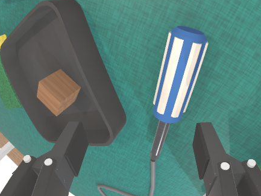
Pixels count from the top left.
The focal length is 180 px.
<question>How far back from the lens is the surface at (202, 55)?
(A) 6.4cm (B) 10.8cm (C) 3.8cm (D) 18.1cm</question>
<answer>B</answer>
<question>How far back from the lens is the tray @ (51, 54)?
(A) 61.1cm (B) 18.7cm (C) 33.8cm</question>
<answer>B</answer>
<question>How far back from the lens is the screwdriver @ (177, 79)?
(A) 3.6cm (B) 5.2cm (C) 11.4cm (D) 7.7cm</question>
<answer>C</answer>
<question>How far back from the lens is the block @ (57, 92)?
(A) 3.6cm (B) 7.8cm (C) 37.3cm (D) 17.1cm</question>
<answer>D</answer>
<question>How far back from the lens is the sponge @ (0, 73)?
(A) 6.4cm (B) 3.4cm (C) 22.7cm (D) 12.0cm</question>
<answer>C</answer>
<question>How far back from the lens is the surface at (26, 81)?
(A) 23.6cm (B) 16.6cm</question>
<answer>A</answer>
